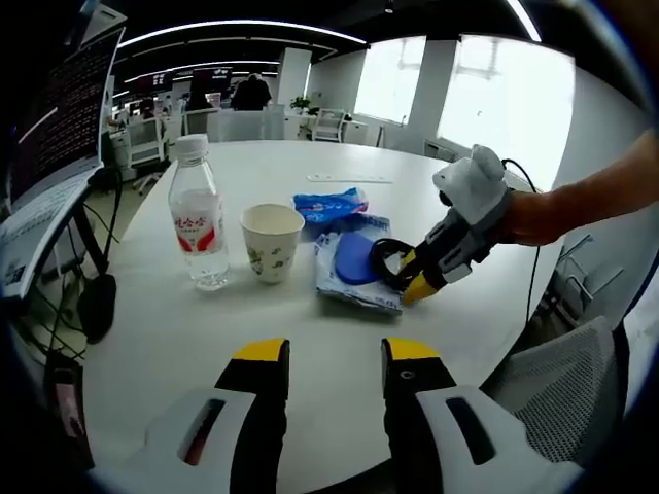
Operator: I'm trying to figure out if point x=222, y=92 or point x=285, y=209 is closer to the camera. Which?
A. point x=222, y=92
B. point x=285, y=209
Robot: B
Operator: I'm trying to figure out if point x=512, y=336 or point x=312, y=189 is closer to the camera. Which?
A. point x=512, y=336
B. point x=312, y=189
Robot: A
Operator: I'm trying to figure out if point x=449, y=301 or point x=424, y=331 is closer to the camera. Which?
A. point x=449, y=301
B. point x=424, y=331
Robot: B
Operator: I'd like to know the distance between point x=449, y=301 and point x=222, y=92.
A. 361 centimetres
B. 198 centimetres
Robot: A
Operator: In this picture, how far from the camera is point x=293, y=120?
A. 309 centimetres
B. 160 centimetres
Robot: A
